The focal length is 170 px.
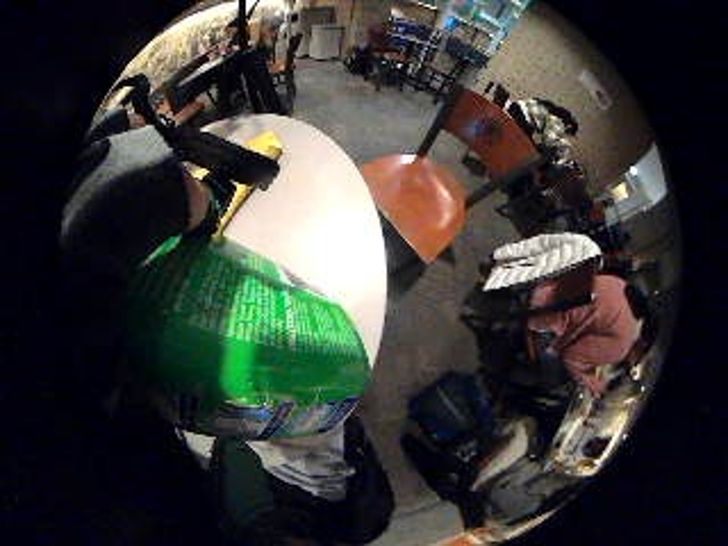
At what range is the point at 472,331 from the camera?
106.3 centimetres

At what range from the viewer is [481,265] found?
3.705ft

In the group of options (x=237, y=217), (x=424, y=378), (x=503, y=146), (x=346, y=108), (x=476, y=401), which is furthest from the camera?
(x=346, y=108)

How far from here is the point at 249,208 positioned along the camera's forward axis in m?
0.225

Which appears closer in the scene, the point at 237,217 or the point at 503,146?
the point at 237,217

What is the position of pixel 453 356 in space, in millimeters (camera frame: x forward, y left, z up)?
(1020, -583, -644)

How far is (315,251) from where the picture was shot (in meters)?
0.228

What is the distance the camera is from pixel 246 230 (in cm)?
21.7

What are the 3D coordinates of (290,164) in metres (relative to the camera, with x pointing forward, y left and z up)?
(0.255, 0.138, 0.170)

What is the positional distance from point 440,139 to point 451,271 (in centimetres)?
133.1

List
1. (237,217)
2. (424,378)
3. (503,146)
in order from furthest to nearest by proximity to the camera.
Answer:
(424,378) > (503,146) > (237,217)

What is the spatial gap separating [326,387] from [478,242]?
1.396 metres

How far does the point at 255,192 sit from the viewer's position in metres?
0.233

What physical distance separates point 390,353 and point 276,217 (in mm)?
991

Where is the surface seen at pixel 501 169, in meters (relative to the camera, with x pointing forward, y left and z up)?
(0.519, -0.529, 0.375)

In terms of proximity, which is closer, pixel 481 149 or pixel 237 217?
pixel 237 217

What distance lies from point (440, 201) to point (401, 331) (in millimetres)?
753

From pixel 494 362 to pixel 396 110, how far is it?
2.477 meters

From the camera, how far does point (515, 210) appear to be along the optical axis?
1308 mm

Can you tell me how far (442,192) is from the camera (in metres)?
0.661

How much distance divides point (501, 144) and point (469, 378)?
1286 mm

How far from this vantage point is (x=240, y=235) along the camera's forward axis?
213 millimetres

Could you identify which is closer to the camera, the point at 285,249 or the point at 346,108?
the point at 285,249
